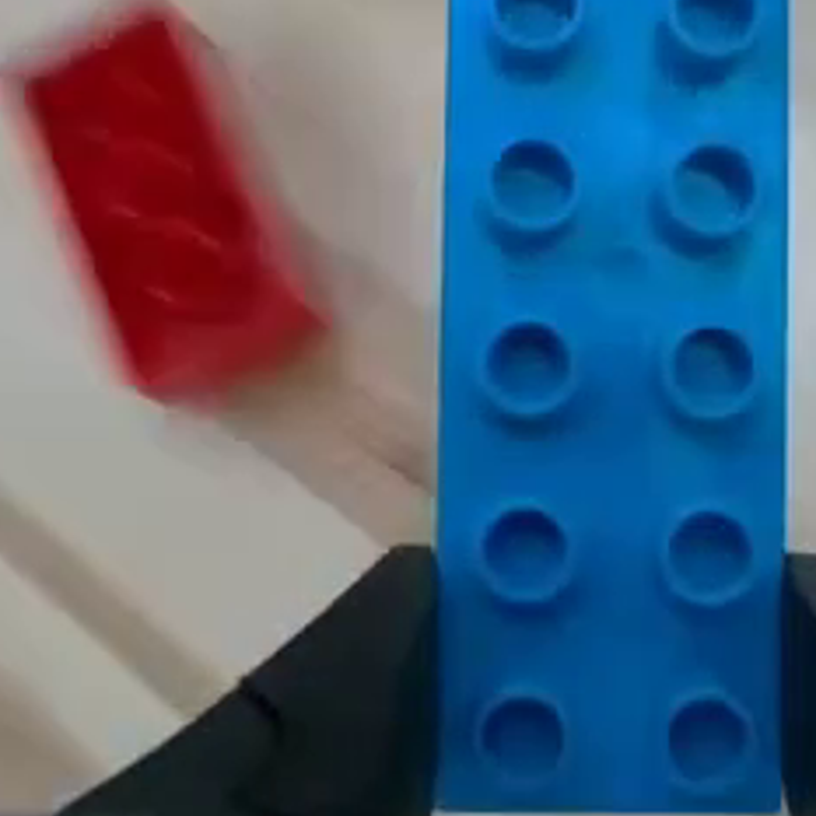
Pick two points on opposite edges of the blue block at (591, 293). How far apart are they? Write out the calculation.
Physical span ≈ 2.9 cm
Edge pixels: (446, 291), (785, 297)
Apparent span = √((785 − 446)² + (297 − 291)²) = 339 px
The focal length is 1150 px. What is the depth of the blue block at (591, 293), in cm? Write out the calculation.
Depth = focal length × physical span ÷ apparent span = 1150 × 2.9 ÷ 339 = 9.8 cm
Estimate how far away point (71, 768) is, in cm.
19.7
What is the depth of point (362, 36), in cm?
21.4
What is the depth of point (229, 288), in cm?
18.2
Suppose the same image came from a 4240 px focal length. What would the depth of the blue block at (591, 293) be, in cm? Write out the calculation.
Depth = focal length × physical span ÷ apparent span = 4240 × 2.9 ÷ 339 = 36.3 cm
